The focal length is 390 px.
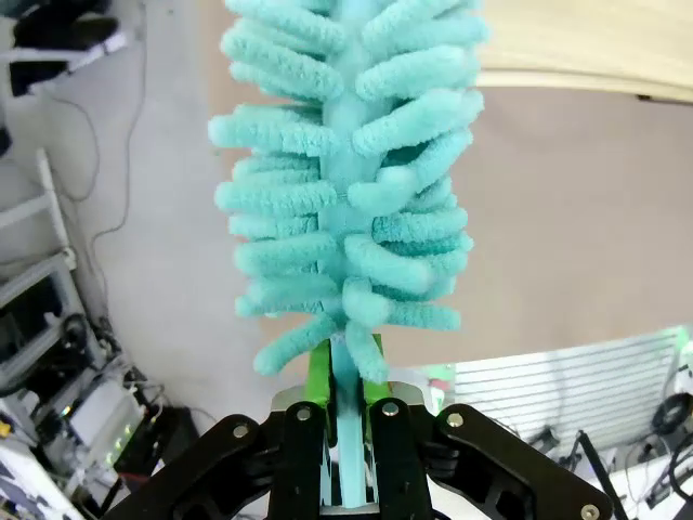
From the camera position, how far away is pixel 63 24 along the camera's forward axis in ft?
3.298

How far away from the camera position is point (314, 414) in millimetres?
106

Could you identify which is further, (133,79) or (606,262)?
(133,79)

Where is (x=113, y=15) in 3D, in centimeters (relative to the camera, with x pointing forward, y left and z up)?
(118.5, 98.5, 104.6)

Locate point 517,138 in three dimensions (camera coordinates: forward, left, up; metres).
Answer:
(0.460, -0.217, 0.166)

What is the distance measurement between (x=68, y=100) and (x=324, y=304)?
1.907m

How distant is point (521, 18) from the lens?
267 millimetres

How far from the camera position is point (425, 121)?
99 millimetres

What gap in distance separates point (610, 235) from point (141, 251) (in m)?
1.701

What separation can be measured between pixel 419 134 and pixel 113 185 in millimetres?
1754

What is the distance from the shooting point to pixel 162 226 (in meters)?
1.526

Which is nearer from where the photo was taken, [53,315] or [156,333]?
[53,315]

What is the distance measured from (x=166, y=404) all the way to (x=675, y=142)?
234.0 cm

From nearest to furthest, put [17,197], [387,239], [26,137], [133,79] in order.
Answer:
[387,239], [133,79], [26,137], [17,197]

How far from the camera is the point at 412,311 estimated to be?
0.402ft

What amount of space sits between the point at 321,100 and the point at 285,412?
90 mm

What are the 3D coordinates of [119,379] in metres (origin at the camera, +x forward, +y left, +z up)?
(1.805, 1.233, -0.609)

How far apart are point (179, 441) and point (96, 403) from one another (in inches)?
18.85

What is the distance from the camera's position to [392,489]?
0.269 feet

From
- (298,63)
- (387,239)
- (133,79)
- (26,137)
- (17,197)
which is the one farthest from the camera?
(17,197)

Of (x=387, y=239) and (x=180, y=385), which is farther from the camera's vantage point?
(x=180, y=385)

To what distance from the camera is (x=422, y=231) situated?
0.386ft

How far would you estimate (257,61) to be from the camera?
0.091m
